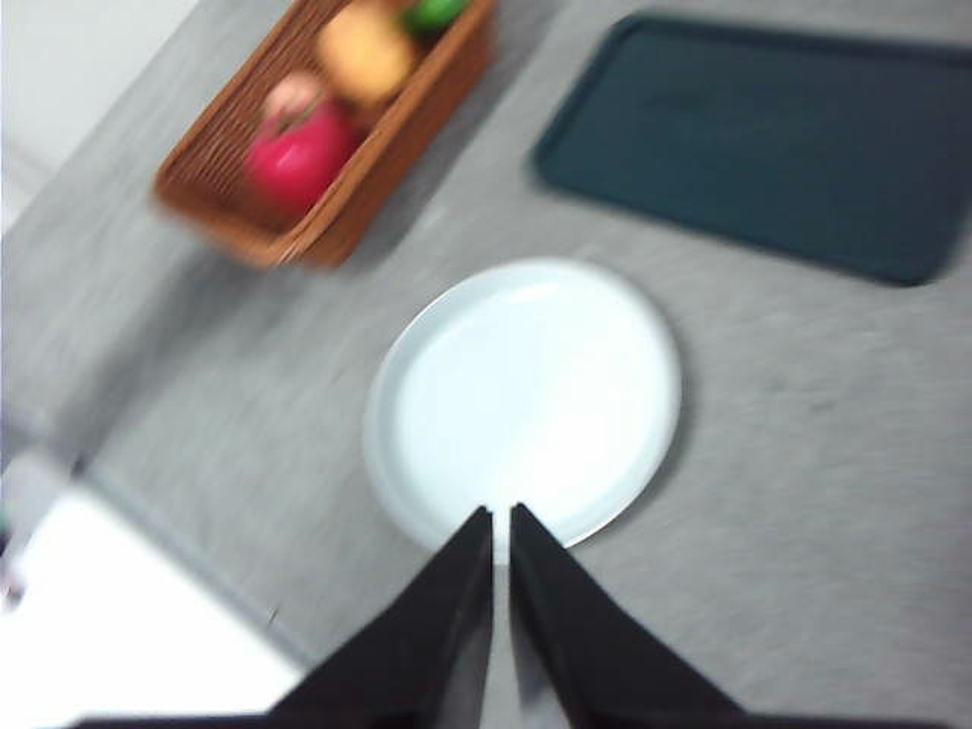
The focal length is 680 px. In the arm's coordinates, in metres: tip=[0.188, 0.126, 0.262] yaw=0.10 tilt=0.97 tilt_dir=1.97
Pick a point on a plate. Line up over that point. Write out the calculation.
Plate: at (526, 398)
Going straight down, the gripper lands at: (702, 678)
Error right in the picture ≈ -0.078 m
Error up in the picture ≈ 0.154 m
Picture right, in the arm's axes = (cos(yaw), sin(yaw)) = (cos(0.10), sin(0.10)) = (0.995, 0.100)
Picture up, in the arm's axes = (-sin(yaw), cos(yaw)) = (-0.100, 0.995)
Move = error right × picture right + error up × picture up = -0.078 × (0.995, 0.100) + 0.154 × (-0.100, 0.995) = (-0.093, 0.145) m
Target = tip + move = (0.188, 0.126) + (-0.093, 0.145) = (0.095, 0.271) m
Distance to move = √((-0.093)² + 0.145²) = 0.172 m
Lined up before moving (within 0.02 m)? 0.172 ≥ 0.02, so no
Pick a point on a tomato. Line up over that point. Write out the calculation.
Tomato: at (301, 151)
Going straight down, the gripper lands at: (702, 678)
Error right in the picture ≈ -0.221 m
Error up in the picture ≈ 0.349 m
Picture right, in the arm's axes = (cos(yaw), sin(yaw)) = (cos(0.10), sin(0.10)) = (0.995, 0.100)
Picture up, in the arm's axes = (-sin(yaw), cos(yaw)) = (-0.100, 0.995)
Move = error right × picture right + error up × picture up = -0.221 × (0.995, 0.100) + 0.349 × (-0.100, 0.995) = (-0.255, 0.325) m
Target = tip + move = (0.188, 0.126) + (-0.255, 0.325) = (-0.067, 0.451) m
Distance to move = √((-0.255)² + 0.325²) = 0.413 m
Lined up before moving (within 0.02 m)? 0.413 ≥ 0.02, so no
